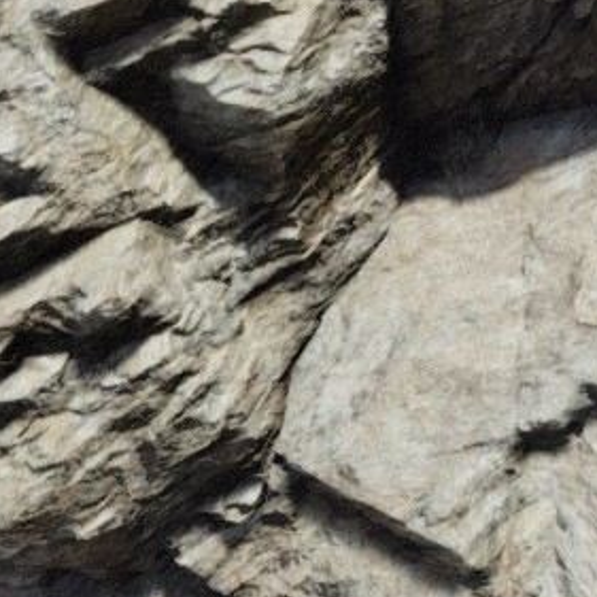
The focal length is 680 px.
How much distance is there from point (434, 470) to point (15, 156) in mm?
3225

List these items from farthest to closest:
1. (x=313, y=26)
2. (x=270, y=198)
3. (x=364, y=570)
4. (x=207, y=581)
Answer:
(x=207, y=581), (x=364, y=570), (x=270, y=198), (x=313, y=26)

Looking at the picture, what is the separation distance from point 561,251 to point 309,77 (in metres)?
2.13

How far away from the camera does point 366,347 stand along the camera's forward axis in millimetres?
4950

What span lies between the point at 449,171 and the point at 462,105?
530mm

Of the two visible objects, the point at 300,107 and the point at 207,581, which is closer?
the point at 300,107

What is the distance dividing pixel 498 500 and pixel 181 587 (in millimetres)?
2548

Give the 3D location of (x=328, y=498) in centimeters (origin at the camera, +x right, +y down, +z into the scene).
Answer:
(23, 134, 501)

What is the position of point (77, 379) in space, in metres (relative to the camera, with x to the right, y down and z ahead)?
(-1.38, 0.47, 4.59)

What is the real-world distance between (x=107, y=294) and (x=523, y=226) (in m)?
2.89

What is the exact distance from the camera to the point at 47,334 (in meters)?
4.52

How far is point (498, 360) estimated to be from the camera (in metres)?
4.51

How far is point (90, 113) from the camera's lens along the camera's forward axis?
425cm

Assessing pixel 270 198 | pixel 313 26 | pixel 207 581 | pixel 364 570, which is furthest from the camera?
pixel 207 581

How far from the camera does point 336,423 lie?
490 centimetres

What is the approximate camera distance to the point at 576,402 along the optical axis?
4.21 metres

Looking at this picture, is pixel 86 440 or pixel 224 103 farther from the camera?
pixel 86 440

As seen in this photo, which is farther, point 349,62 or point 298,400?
point 298,400

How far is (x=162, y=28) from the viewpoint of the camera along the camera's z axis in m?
4.17

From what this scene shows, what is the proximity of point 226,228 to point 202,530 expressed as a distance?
219 centimetres

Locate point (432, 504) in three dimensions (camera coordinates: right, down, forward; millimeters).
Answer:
(864, 1255, 4481)

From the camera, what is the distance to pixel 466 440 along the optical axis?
14.7ft

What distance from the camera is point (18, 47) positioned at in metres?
4.10
